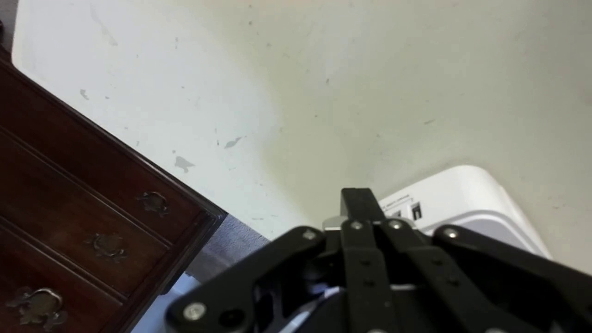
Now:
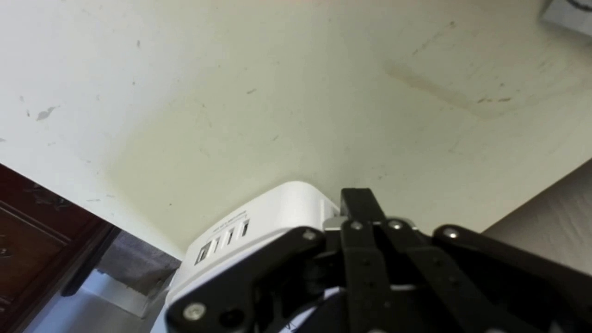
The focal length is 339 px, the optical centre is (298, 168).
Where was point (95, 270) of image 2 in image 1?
[184, 273]
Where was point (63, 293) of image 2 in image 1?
[162, 292]
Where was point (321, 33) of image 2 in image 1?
[515, 64]
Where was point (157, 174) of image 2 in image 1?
[321, 197]
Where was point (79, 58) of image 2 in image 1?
[271, 95]
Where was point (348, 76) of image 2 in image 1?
[538, 105]
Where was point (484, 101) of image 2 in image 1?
out of view
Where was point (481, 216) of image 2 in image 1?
out of view
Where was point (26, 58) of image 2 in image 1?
[226, 97]
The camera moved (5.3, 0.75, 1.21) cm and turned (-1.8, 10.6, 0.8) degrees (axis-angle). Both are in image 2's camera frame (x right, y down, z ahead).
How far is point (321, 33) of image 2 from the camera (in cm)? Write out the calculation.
In image 1: (515, 64)
Lens distortion: small
Without the rotation = (515, 64) rotated by (1.8, -10.6, -0.8) degrees = (435, 60)
Disparity in x = 435 − 321 = 114 px
Pixels from centre = 435 − 298 = 137 px
Depth = (focal length × move right − pixels from centre × move ahead) ÷ disparity = (339 × 5.3 − 137 × 1.21) ÷ 114 = (1796.7 − 165.77) ÷ 114 = 1630.93 ÷ 114 = 14.3 cm
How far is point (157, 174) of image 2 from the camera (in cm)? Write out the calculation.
In image 1: (321, 197)
Lens distortion: small
Without the rotation = (321, 197) rotated by (1.8, -10.6, -0.8) degrees = (258, 186)
Disparity in x = 258 − 157 = 101 px
Pixels from centre = 258 − 298 = -40 px
Depth = (focal length × move right − pixels from centre × move ahead) ÷ disparity = (339 × 5.3 − (-40) × 1.21) ÷ 101 = (1796.7 − (-48.4)) ÷ 101 = 1845.1 ÷ 101 = 18.3 cm
